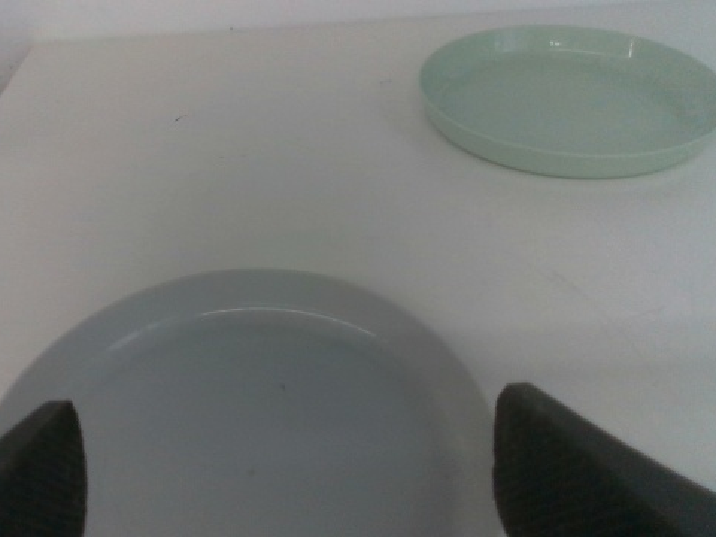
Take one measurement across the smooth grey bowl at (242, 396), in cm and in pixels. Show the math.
Actual size ≈ 19.5 cm
Edge pixels: (0, 403), (484, 403)
Size in pixels = 484 - 0 = 484 px
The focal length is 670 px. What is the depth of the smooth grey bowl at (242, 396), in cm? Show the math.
Depth = focal length · actual size / size in pixels = 670 · 19.5 / 484 = 27.0 cm
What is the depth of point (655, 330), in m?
0.293
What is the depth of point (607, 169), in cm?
38.6
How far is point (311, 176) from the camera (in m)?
0.412
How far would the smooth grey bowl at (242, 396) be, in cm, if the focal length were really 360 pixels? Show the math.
Depth = focal length · actual size / size in pixels = 360 · 19.5 / 484 = 14.5 cm
